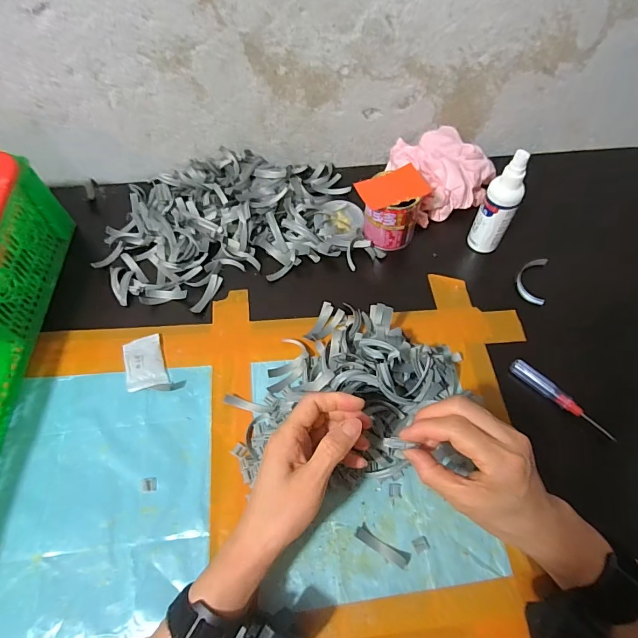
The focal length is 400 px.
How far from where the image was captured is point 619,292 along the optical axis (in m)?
0.624

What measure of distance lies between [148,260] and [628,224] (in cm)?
70.6

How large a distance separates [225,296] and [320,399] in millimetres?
223

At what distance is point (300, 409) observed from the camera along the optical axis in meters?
0.318

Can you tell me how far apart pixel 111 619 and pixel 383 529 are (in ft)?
0.782

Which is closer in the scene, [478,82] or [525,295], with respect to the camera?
[525,295]

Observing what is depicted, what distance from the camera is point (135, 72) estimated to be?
1.643 feet

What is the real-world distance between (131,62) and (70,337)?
1.045 feet

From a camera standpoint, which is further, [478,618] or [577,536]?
[478,618]

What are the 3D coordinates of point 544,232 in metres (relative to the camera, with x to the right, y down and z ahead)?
(0.389, -0.144, 0.698)

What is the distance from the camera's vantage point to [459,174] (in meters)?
0.528

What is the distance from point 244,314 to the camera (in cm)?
48.3

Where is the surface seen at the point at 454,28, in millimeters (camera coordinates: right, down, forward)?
(156, -327, 490)

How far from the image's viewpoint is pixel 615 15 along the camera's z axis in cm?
48.8

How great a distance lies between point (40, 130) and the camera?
1.796ft

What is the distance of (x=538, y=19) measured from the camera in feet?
1.596

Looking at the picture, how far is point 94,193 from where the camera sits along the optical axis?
602 mm

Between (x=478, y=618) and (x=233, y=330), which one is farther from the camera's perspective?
(x=233, y=330)

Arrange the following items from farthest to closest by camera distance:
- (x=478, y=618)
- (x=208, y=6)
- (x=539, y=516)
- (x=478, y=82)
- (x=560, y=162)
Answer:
(x=560, y=162) > (x=478, y=82) > (x=208, y=6) > (x=478, y=618) > (x=539, y=516)

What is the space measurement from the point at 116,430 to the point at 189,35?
430 millimetres

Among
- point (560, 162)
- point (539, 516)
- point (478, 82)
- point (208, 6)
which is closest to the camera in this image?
point (539, 516)

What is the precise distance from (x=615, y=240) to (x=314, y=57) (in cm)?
52.5

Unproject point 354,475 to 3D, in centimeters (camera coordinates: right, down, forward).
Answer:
(3.4, 15.1, 37.2)
